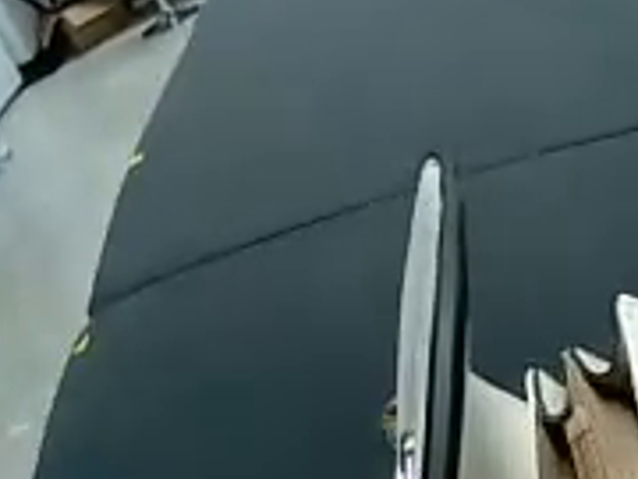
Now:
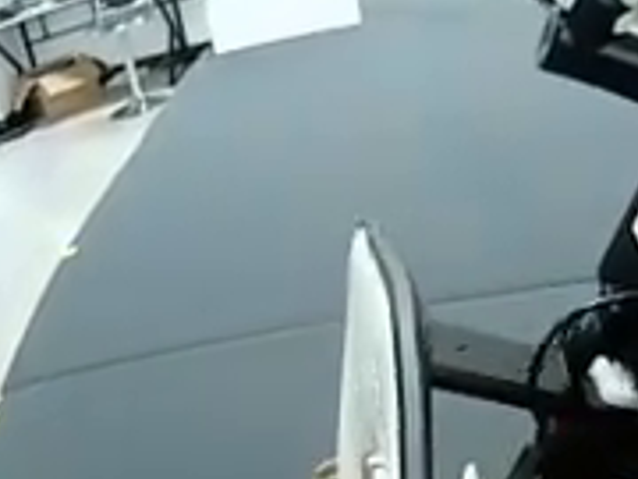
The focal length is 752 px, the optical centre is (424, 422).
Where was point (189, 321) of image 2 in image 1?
[274, 209]
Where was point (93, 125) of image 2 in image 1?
[127, 47]
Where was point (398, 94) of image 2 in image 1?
out of view
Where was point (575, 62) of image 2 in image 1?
moved
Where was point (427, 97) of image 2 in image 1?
out of view
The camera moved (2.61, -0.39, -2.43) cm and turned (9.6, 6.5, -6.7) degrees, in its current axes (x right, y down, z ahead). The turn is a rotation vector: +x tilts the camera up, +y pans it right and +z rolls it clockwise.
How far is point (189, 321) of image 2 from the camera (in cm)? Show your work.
Same point in image 1: (274, 209)
Lens distortion: too large to triangulate
Estimated depth ≈ 57.3 cm
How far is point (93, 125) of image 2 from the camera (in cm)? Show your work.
Same point in image 1: (127, 47)
Lens distortion: too large to triangulate
Estimated depth ≈ 406.0 cm
